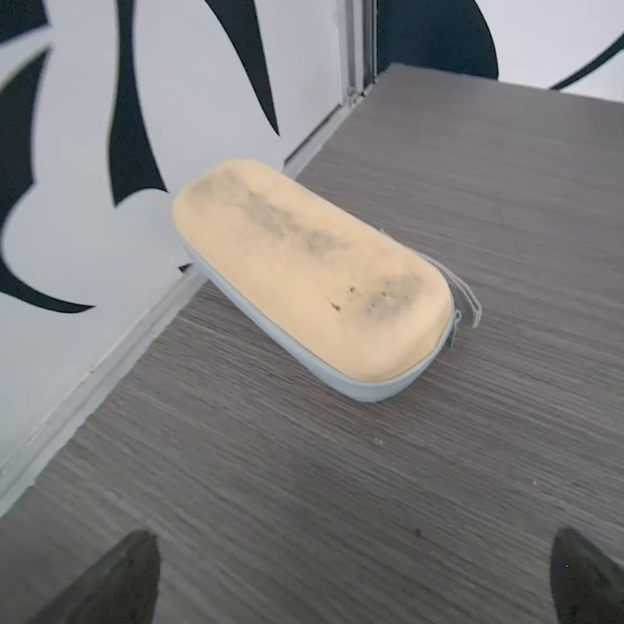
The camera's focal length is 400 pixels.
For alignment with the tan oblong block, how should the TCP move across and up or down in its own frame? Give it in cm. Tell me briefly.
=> Approximately 1.6 cm left and 1.5 cm up.
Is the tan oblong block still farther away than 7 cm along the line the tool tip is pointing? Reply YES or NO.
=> YES.
